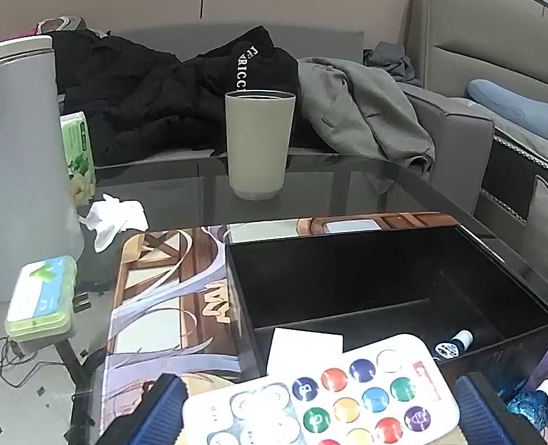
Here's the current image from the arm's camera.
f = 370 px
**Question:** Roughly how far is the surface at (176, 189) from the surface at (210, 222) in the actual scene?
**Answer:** Measured point to point, the surface at (176, 189) and the surface at (210, 222) are 11.4 cm apart.

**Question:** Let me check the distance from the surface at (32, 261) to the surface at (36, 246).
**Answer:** The real-world distance between the surface at (32, 261) and the surface at (36, 246) is approximately 1.5 cm.

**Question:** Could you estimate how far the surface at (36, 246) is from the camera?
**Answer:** Measured from the camera, the surface at (36, 246) is 29.2 cm away.

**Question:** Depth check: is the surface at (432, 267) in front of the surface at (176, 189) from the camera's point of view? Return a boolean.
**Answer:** true

